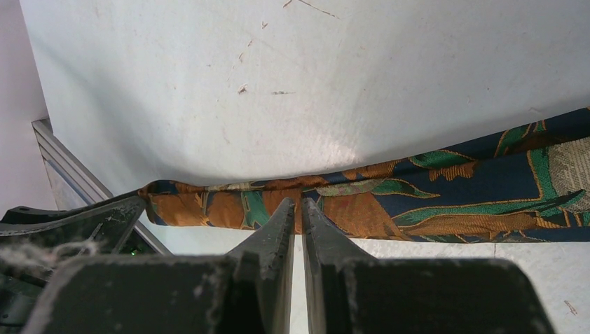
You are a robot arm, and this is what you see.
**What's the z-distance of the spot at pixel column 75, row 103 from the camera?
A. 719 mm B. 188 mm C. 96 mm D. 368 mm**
D

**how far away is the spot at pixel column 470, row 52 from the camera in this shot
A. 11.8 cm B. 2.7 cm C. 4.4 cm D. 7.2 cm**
A

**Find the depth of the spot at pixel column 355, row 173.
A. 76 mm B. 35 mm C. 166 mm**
C

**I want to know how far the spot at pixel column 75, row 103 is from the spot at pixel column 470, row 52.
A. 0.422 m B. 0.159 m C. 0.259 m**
A

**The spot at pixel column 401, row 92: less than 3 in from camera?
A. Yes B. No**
B

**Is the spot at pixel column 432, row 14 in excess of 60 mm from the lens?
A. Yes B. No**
A

